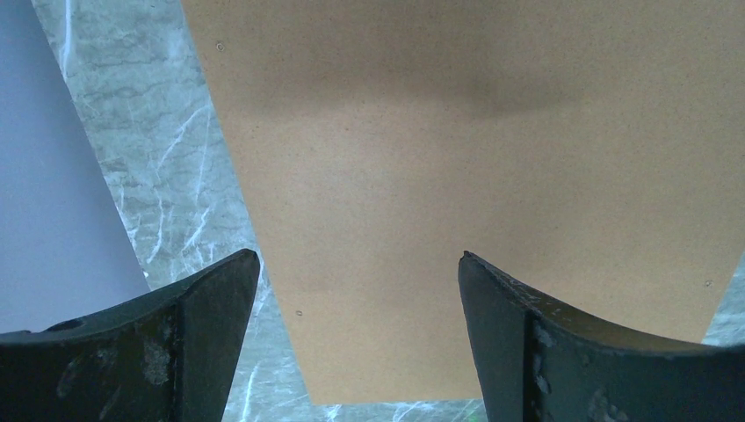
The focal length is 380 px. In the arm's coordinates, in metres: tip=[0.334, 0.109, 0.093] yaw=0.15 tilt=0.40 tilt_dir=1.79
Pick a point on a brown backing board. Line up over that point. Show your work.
Brown backing board: pixel (510, 129)
Spot straight below the gripper: (366, 177)
Offset right in the picture ≈ 0.077 m
Offset up in the picture ≈ 0.031 m
Picture right, in the arm's axes = (cos(yaw), sin(yaw)) = (cos(0.15), sin(0.15)) = (0.989, 0.149)
Picture up, in the arm's axes = (-sin(yaw), cos(yaw)) = (-0.149, 0.989)
Move = offset right × picture right + offset up × picture up = 0.077 × (0.989, 0.149) + 0.031 × (-0.149, 0.989) = (0.072, 0.042) m
Target = tip + move = (0.334, 0.109) + (0.072, 0.042) = (0.406, 0.151) m
Distance to move = √(0.072² + 0.042²) = 0.083 m
Lined up before moving (within 0.02 m)? 0.083 ≥ 0.02, so no
